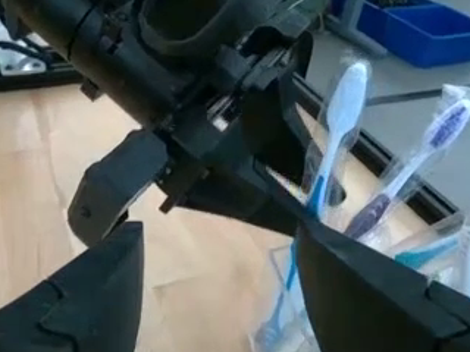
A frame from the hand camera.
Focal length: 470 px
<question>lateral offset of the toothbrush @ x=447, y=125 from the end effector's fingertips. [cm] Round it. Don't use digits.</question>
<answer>right twelve centimetres</answer>
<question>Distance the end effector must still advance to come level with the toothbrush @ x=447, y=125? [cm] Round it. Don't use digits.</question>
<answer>twelve centimetres</answer>
